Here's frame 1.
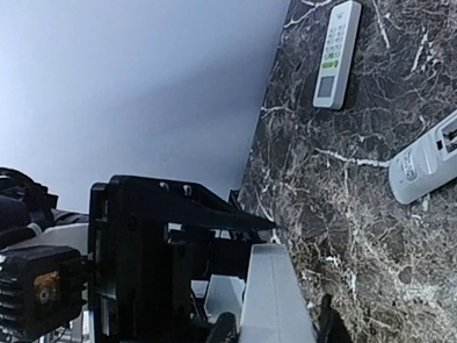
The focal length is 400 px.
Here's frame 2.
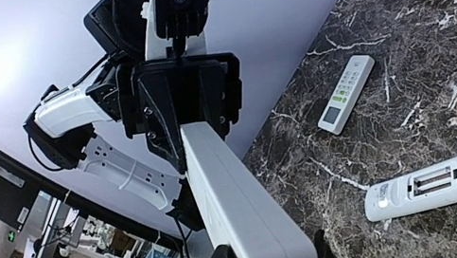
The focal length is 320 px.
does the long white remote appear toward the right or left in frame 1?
Right
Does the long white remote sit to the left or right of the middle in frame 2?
Right
